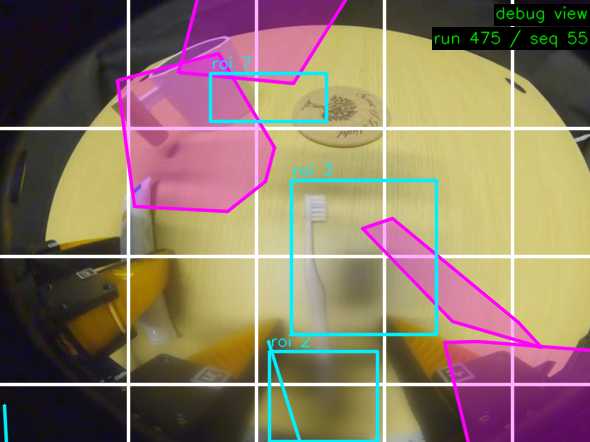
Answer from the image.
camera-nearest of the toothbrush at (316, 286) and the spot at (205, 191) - The toothbrush at (316, 286).
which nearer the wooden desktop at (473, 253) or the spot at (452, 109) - The wooden desktop at (473, 253).
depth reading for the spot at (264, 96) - 224 mm.
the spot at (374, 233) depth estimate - 159 mm.
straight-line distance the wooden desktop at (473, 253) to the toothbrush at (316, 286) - 131 mm.
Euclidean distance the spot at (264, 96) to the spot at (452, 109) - 213 mm.
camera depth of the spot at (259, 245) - 174 mm.
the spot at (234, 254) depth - 176 mm.
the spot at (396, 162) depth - 170 mm.
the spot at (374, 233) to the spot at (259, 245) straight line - 89 mm.
